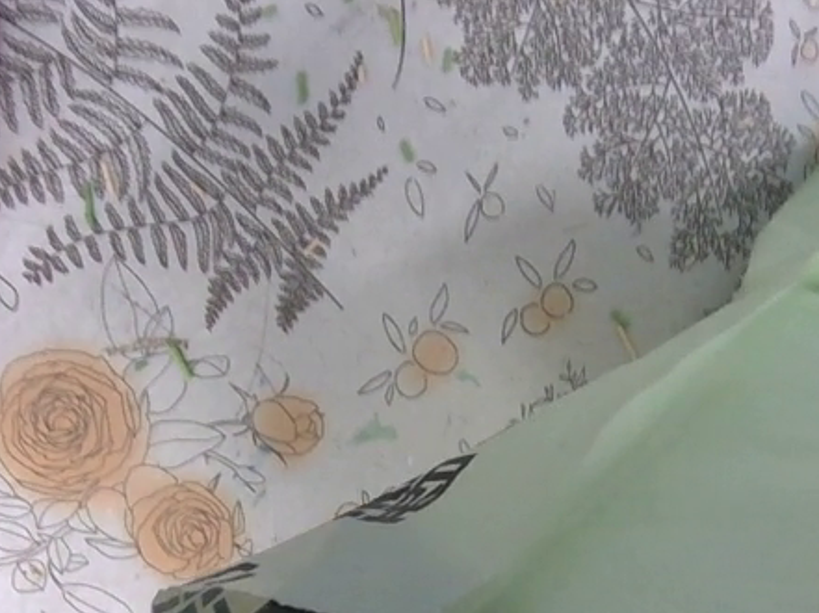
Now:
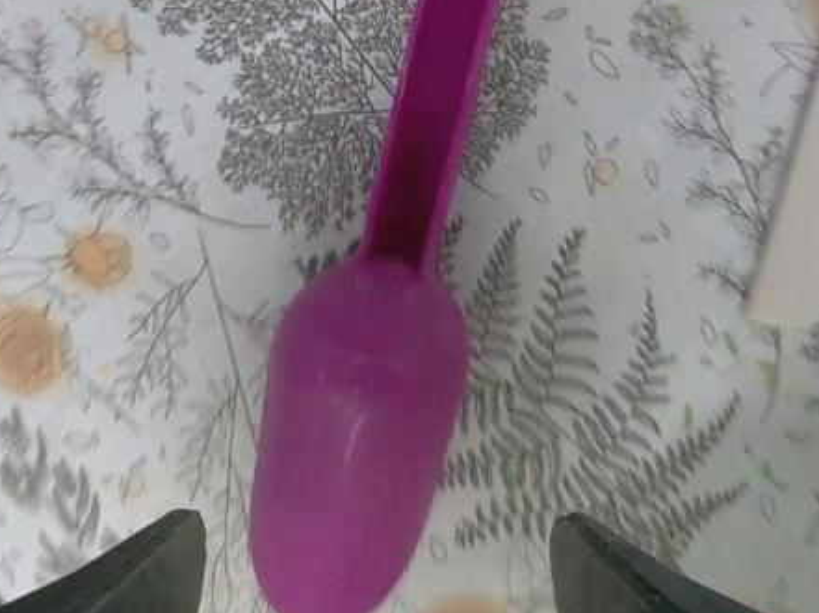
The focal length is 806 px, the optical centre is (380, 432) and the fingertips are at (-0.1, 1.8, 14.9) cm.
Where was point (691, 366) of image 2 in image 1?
[298, 20]
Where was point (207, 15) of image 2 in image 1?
out of view
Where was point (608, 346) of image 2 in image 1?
out of view
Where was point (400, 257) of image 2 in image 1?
out of view
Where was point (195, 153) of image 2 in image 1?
out of view
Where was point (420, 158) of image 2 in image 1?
out of view
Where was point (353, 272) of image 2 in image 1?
out of view
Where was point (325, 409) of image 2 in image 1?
out of view
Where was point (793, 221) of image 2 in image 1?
out of view
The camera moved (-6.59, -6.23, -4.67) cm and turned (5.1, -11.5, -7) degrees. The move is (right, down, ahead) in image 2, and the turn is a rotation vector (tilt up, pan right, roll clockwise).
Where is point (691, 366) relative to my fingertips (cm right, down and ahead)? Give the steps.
Same point in image 1: (298, 20)
Lens distortion: small
Corrected for the turn = (298, 20) rotated by (-5.1, 11.5, 7) degrees = (505, 108)
Parallax in y = 108 - 366 = -258 px
Pixels from centre = 108 - 432 = -324 px
Depth = (focal length · move down - pixels from centre · move ahead) / parallax = (806 · (-6.23) - (-324) · (-4.67)) / (-258) = (-5021.38 - 1513.08) / (-258) = -6534.46 / (-258) = 25.3 cm
Right of the camera = (x - centre x) · depth / focal length = (691 - 380) · 25.3 / 806 = 9.8 cm
Down from the camera = (y - centre y) · depth / focal length = (366 - 432) · 25.3 / 806 = -2.1 cm
Offset = (right, down, depth) - fingertips = (9.8, -2.1, 25.3) - (-0.1, 1.8, 14.9) = (9.9, -3.9, 10.4) cm
Is that point where the fingertips would close? no
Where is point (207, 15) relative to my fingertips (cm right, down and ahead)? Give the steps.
Same point in image 1: out of view, so can't triangulate
Depth by eye ≈ 24.7 cm
Right of the camera ≈ -5.4 cm
Down from the camera ≈ -12.9 cm
Offset = (right, down, depth) - fingertips = (-5.4, -12.9, 24.7) - (-0.1, 1.8, 14.9) = (-5.3, -14.7, 9.8) cm
Is that point where the fingertips would close? no
